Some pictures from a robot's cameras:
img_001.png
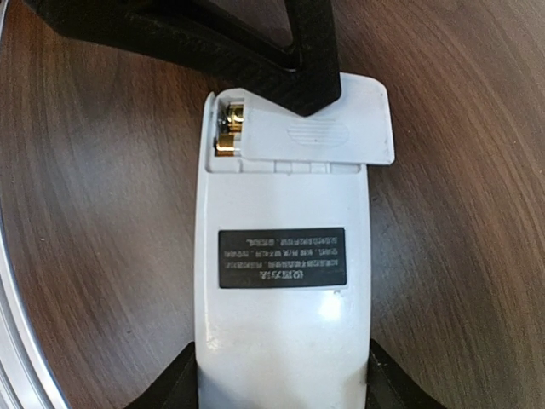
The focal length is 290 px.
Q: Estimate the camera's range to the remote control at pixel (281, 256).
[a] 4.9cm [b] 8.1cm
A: b
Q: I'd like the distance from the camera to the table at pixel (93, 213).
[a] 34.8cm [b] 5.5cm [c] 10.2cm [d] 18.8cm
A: c
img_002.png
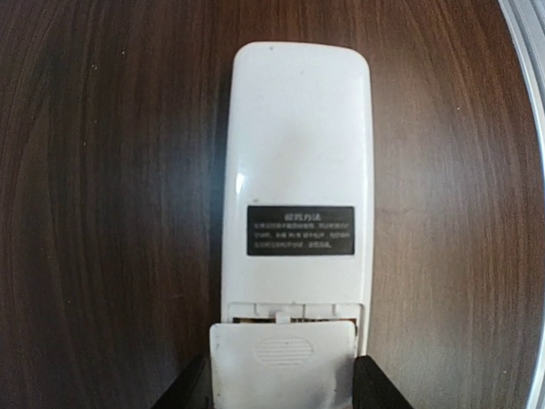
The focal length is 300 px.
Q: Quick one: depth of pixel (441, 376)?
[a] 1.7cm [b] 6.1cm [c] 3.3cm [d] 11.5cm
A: d
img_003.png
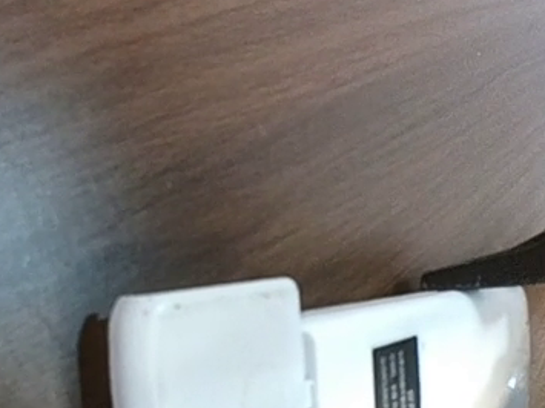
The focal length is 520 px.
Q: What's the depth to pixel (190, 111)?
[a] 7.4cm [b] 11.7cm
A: b
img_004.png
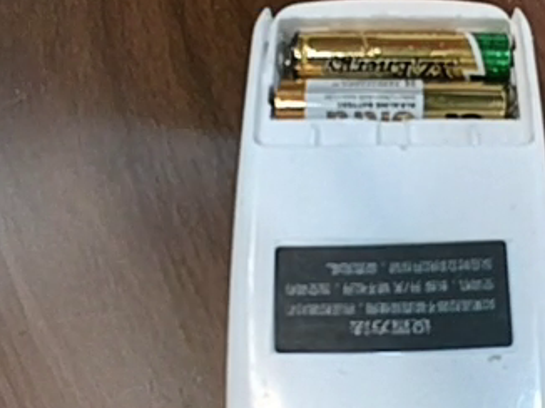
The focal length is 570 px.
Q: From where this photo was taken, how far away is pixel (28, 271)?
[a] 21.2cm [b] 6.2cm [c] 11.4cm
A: c
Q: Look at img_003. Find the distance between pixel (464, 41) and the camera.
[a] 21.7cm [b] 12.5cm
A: a
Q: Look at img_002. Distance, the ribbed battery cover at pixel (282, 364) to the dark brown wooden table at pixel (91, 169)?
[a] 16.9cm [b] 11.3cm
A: b
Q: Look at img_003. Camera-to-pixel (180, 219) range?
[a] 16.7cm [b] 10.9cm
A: b
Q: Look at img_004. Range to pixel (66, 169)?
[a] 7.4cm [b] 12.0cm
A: b
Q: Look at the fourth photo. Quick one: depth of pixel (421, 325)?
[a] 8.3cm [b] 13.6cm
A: a
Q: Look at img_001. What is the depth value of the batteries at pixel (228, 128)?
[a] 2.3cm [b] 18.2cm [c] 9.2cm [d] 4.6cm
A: c
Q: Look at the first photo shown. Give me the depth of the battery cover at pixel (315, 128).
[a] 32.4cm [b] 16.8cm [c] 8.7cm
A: c
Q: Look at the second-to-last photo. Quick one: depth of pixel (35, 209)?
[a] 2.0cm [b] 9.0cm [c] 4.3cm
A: b
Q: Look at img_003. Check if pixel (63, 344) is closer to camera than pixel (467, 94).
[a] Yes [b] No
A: a
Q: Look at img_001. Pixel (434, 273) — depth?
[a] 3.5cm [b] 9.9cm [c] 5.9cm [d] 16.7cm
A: b
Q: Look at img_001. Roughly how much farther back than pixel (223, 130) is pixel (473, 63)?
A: 2.1cm
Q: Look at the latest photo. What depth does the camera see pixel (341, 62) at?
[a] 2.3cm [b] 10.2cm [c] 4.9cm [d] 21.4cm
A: b
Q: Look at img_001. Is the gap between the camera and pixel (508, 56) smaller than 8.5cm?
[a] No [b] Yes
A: a
